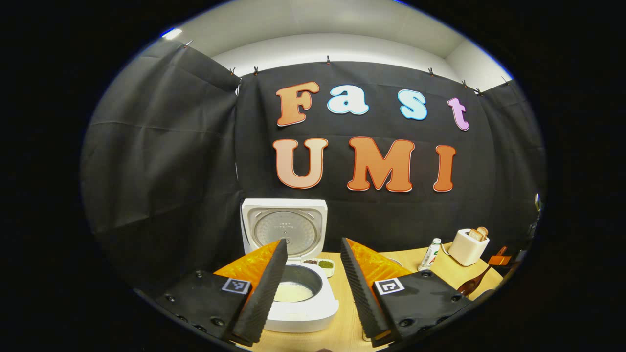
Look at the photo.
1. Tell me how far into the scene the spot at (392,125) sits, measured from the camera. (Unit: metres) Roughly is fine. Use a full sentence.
Looking through the camera, the spot at (392,125) is about 0.74 metres away.
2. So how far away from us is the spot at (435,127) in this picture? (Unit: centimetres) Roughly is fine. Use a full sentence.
The distance between the lens and the spot at (435,127) is 67 centimetres.
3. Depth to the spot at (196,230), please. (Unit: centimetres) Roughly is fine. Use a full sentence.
Seen from the camera, the spot at (196,230) lies at a depth of 61 centimetres.
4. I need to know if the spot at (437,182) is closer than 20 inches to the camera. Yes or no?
No
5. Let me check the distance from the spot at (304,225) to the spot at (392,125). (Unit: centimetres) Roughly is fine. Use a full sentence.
The vector from the spot at (304,225) to the spot at (392,125) has a length of 74 centimetres.
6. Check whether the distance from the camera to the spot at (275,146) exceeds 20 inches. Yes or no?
Yes
